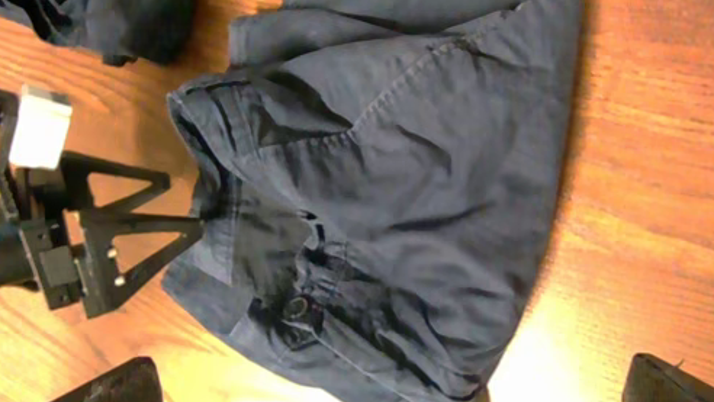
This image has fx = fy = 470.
**Question:** depth from camera for the spot at <89, 128>
A rough figure will do.
**Answer:** 19 inches.

**Question:** Which is farther out, the spot at <272, 80> or the spot at <106, 80>?
**Answer:** The spot at <106, 80>.

**Question:** the depth at the spot at <382, 289>? A rough figure will do.
**Answer:** 12 inches.

**Question:** Tell me the distance from the viewpoint to the spot at <597, 317>. A rough figure will do.
**Answer:** 11 inches.

**Question:** What's the camera's distance to the spot at <530, 366>? A rough figure will do.
**Answer:** 12 inches.

